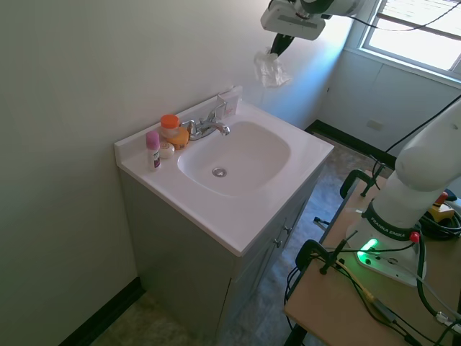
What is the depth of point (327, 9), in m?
0.649
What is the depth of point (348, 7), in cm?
67.5
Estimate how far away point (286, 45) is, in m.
0.892
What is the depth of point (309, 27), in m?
0.845
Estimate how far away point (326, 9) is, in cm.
65.1
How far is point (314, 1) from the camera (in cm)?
63.0
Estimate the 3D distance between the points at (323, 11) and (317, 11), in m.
0.021
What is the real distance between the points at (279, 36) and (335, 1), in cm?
24.4
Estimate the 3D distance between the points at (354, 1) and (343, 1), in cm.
4.2
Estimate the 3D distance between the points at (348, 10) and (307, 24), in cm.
16.8
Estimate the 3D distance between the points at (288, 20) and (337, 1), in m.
0.192
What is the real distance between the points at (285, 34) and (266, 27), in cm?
7.5
